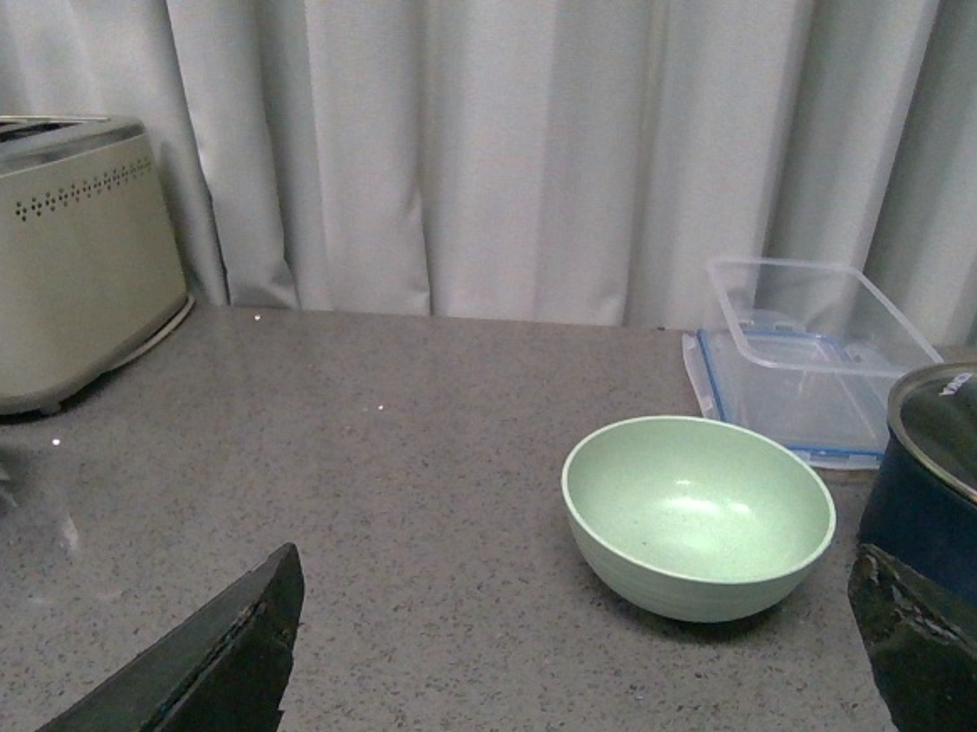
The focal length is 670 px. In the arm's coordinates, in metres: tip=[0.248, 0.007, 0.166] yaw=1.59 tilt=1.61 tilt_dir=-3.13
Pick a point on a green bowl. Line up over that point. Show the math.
Green bowl: pixel (699, 516)
Spot straight below the gripper: below the picture
Error right in the picture ≈ 0.103 m
Error up in the picture ≈ 0.244 m
Picture right, in the arm's axes = (cos(yaw), sin(yaw)) = (cos(1.59), sin(1.59)) = (-0.019, 1.000)
Picture up, in the arm's axes = (-sin(yaw), cos(yaw)) = (-1.000, -0.019)
Move = error right × picture right + error up × picture up = 0.103 × (-0.019, 1.000) + 0.244 × (-1.000, -0.019) = (-0.246, 0.098) m
New position = tip + move = (0.248, 0.007) + (-0.246, 0.098) = (0.002, 0.105) m
Length of the move = √((-0.246)² + 0.098²) = 0.265 m
Lined up already (within 0.02 m)? 0.265 ≥ 0.02, so no
